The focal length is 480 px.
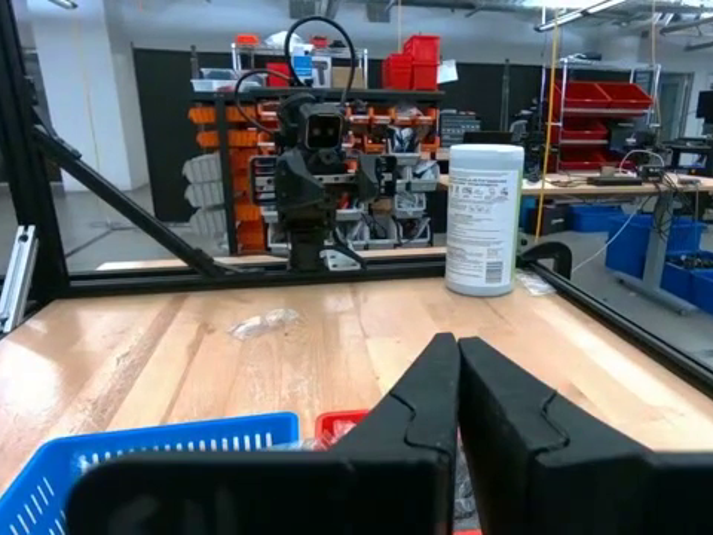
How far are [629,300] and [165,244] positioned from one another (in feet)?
9.488

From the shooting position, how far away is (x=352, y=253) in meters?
0.784

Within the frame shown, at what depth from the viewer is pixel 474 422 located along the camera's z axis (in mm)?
82

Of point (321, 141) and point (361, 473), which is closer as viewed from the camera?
point (361, 473)

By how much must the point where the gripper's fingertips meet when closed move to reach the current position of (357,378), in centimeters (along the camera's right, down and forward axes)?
(-2.0, 9.2, 37.5)

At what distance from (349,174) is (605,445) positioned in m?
0.556

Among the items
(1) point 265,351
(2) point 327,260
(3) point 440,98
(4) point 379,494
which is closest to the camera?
(4) point 379,494

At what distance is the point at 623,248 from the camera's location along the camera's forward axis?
3.085m

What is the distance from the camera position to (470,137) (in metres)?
2.275

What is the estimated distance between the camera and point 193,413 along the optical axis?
1.434ft

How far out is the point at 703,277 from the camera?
259.3 cm

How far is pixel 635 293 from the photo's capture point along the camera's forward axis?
292.3 cm

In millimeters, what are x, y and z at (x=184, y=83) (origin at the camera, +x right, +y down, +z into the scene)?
(-1242, -1343, 3645)

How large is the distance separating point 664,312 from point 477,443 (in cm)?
310.3

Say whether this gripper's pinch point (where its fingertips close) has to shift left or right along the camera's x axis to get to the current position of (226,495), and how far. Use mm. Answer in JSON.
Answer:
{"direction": "left", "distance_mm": 31}

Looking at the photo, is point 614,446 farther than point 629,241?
No

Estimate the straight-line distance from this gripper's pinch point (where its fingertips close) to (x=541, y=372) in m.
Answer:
0.416

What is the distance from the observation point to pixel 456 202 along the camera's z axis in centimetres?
67.2

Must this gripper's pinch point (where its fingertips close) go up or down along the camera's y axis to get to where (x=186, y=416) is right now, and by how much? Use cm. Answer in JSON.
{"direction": "down", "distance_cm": 11.1}

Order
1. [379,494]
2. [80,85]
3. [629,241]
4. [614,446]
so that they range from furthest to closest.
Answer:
[80,85], [629,241], [614,446], [379,494]

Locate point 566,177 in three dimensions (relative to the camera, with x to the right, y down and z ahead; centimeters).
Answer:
(118.6, -50.8, 259.0)

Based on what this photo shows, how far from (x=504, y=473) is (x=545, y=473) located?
0.016m

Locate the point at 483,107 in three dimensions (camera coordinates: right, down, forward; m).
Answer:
(1.132, -1.418, 4.157)

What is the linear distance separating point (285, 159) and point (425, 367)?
1.609ft

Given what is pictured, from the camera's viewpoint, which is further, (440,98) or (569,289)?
(440,98)

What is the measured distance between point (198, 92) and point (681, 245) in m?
3.103

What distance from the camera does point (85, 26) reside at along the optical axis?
4.565 meters
